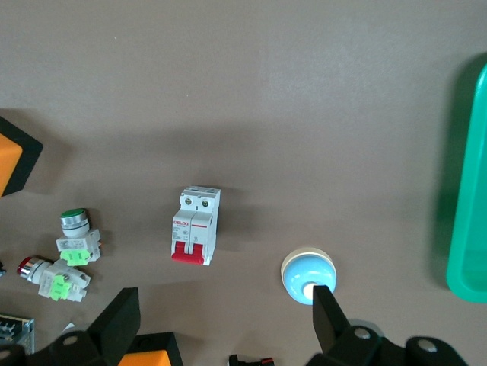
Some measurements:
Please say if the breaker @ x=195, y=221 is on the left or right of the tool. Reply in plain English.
In the photo, the breaker @ x=195, y=221 is found to the left of the gripper.
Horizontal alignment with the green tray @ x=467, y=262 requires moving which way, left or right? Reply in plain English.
Relative to the end effector, the green tray @ x=467, y=262 falls on the right.
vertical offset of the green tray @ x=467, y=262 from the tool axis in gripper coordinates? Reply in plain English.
The gripper's vertical error to the green tray @ x=467, y=262, expressed in its own frame, is 5.1 cm down.
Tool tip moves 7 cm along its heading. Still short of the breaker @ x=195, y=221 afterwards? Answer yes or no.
yes
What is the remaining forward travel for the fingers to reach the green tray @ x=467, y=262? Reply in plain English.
The approach-axis offset between the TCP and the green tray @ x=467, y=262 is 16.8 cm.
